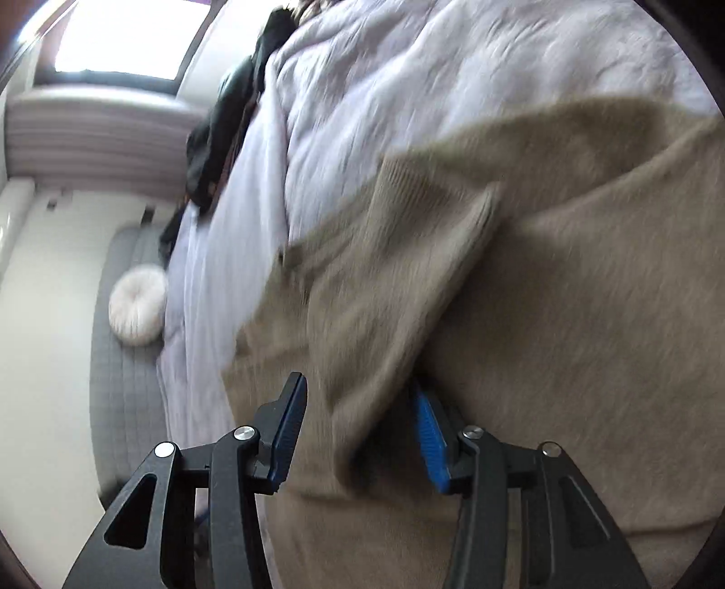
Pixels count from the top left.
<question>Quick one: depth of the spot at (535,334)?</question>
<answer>About 3.2 inches</answer>
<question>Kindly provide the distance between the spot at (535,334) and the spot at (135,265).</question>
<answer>About 61.2 inches</answer>
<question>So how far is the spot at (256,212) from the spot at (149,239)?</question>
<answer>About 53.8 inches</answer>
